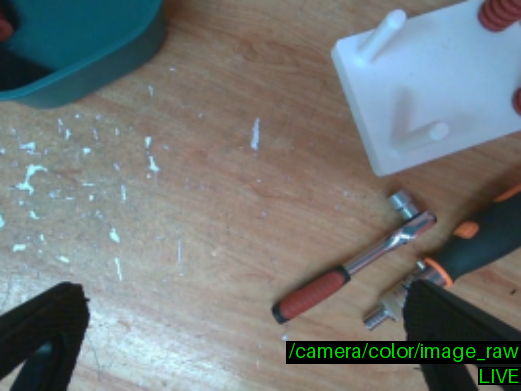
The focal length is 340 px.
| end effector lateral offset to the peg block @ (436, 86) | 159 millimeters right |
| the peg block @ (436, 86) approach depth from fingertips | 220 millimeters |
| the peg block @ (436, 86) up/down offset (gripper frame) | 16 millimeters up |
